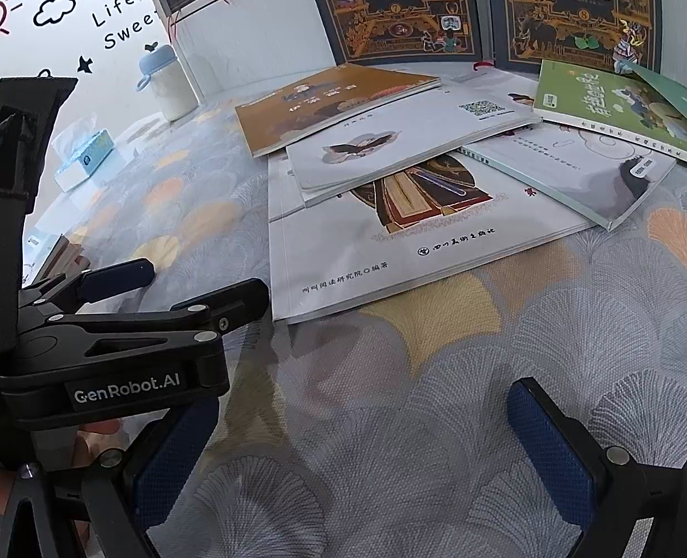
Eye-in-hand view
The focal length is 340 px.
Give me the range from the camera to the spot at (209, 281). Reply in plain English.
The depth at the spot at (209, 281) is 7.3 inches.

How far do you reckon the spot at (208, 427) is from the spot at (398, 334)? Reply in plain English.
Measured point to point, the spot at (208, 427) and the spot at (398, 334) are 3.1 inches apart.

Estimate the camera's range to the spot at (498, 518). Reply in plain English.
The spot at (498, 518) is at a depth of 3.1 inches.

What's the depth of the spot at (208, 427) in this frame? Reply in plain English.
From the viewpoint of this photo, the spot at (208, 427) is 3.9 inches away.

